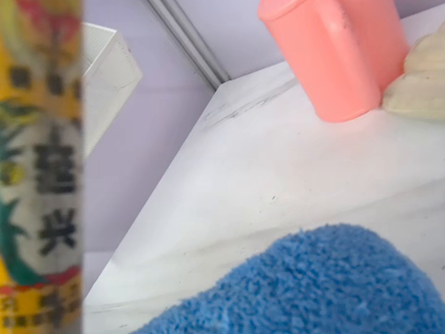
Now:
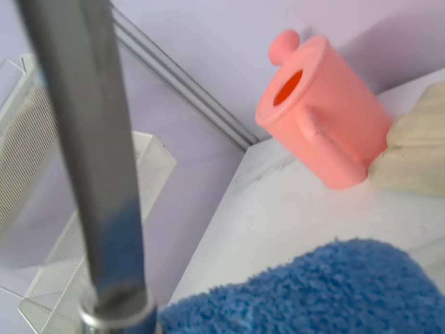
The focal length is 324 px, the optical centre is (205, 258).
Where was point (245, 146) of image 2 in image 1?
[216, 84]
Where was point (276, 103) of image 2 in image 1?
out of view
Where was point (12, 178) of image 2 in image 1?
out of view
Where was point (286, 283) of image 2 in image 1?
moved
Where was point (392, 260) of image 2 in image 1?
moved
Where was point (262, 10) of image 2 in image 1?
out of view
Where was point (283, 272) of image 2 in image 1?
moved
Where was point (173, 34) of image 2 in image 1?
out of view
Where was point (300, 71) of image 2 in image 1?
out of view
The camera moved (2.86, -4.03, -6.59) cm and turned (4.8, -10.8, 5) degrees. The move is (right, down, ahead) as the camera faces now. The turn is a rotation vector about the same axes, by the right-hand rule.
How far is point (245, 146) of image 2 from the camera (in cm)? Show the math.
In image 1: (216, 84)
Lens distortion: small, but non-square pixels can throw off triangulation
Depth ≈ 70.9 cm
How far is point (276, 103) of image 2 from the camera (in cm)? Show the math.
In image 1: out of view, so can't triangulate
Depth ≈ 33.6 cm
